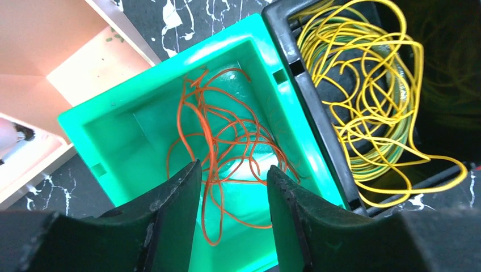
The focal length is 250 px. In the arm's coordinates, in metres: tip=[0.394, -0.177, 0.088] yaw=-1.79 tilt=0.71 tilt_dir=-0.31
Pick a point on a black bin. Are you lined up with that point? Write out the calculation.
Black bin: at (443, 22)
Spot straight below the gripper: (227, 147)
Offset right in the image ≈ 0.137 m
Offset up in the image ≈ 0.091 m
Image right, in the arm's axes = (cos(yaw), sin(yaw)) = (cos(-1.79), sin(-1.79)) = (-0.217, -0.976)
Image up, in the arm's axes = (-sin(yaw), cos(yaw)) = (0.976, -0.217)
Move = offset right · image right + offset up · image up = 0.137 · (-0.217, -0.976) + 0.091 · (0.976, -0.217) = (0.059, -0.153) m
New position = tip + move = (0.394, -0.177) + (0.059, -0.153) = (0.453, -0.330) m
Length of the move = √(0.059² + (-0.153)²) = 0.164 m
Lined up (within 0.02 m)? 0.164 ≥ 0.02, so no
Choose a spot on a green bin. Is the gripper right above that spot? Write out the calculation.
Green bin: at (121, 128)
Spot straight below the gripper: (227, 147)
Offset right in the image ≈ -0.075 m
Offset up in the image ≈ 0.021 m
Image right, in the arm's axes = (cos(yaw), sin(yaw)) = (cos(-1.79), sin(-1.79)) = (-0.217, -0.976)
Image up, in the arm's axes = (-sin(yaw), cos(yaw)) = (0.976, -0.217)
Move = offset right · image right + offset up · image up = -0.075 · (-0.217, -0.976) + 0.021 · (0.976, -0.217) = (0.037, 0.069) m
New position = tip + move = (0.394, -0.177) + (0.037, 0.069) = (0.431, -0.108) m
Length of the move = √(0.037² + 0.069²) = 0.078 m
Lined up (within 0.02 m)? 0.078 ≥ 0.02, so no
